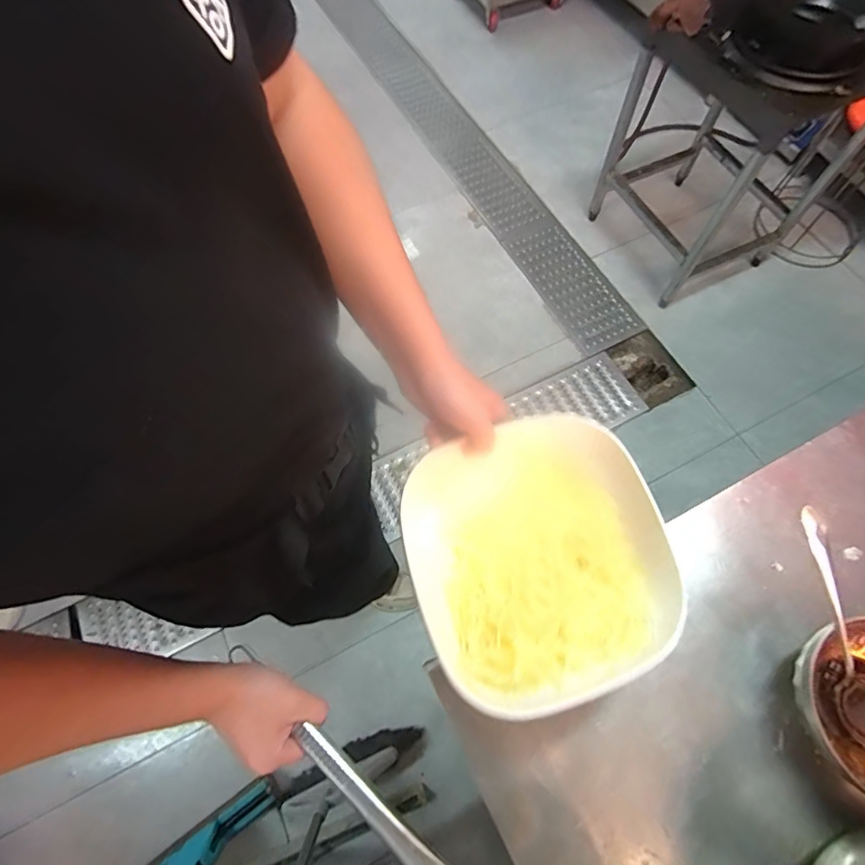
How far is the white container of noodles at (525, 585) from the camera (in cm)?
48.6
